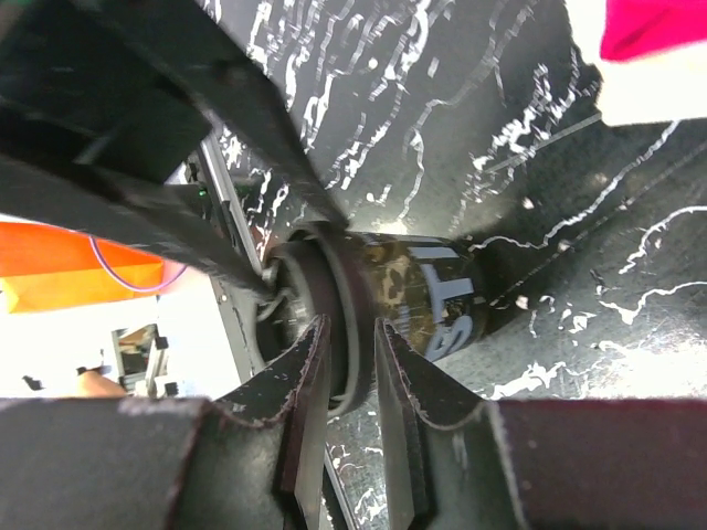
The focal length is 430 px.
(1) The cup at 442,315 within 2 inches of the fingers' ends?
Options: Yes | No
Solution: No
